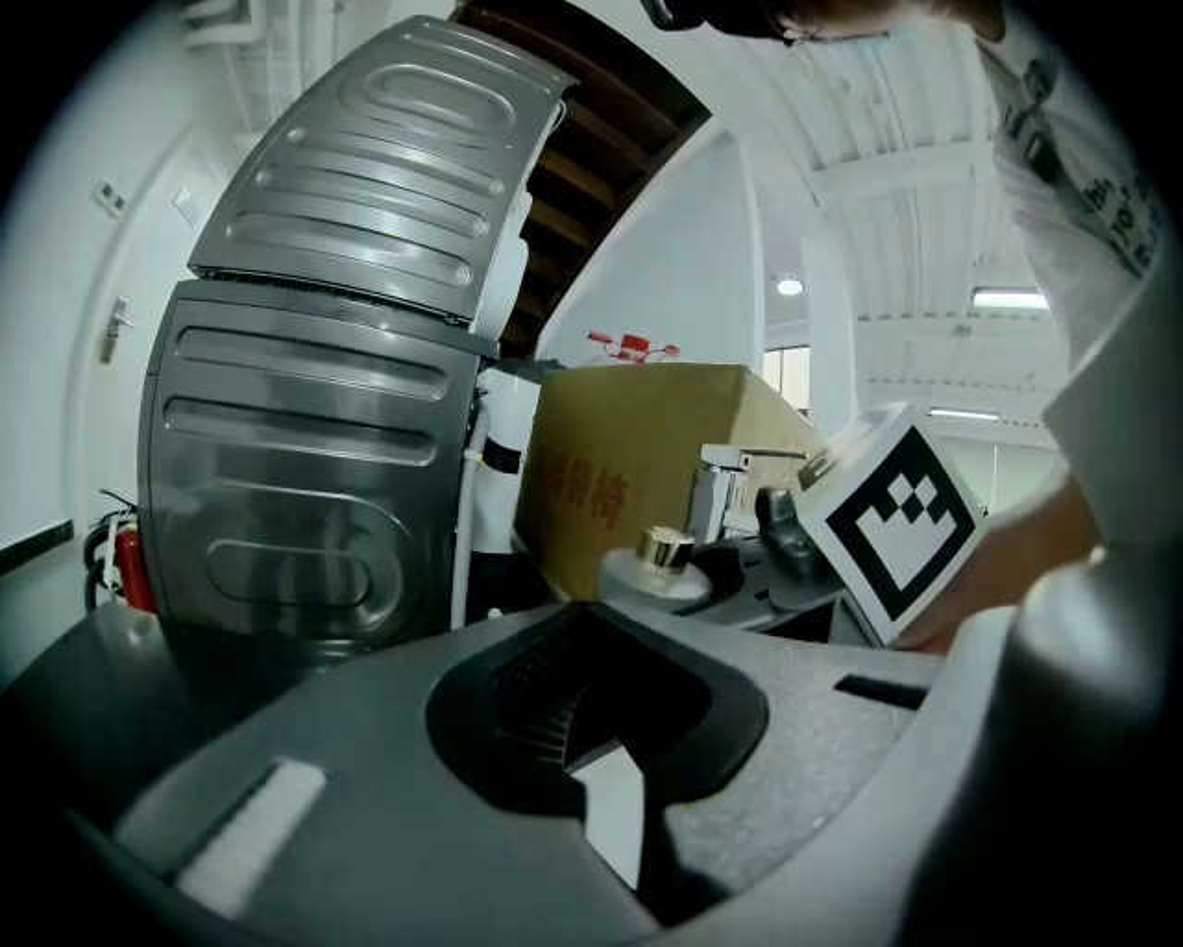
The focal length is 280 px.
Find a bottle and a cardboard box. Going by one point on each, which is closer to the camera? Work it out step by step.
Bottle: at (655, 574), depth: about 14.5 cm
Cardboard box: at (618, 439), depth: about 47.0 cm
Compare the depths: 14.5 < 47.0
Answer: bottle
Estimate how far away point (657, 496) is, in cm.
39.4
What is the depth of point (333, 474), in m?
0.292
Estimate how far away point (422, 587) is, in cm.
38.1
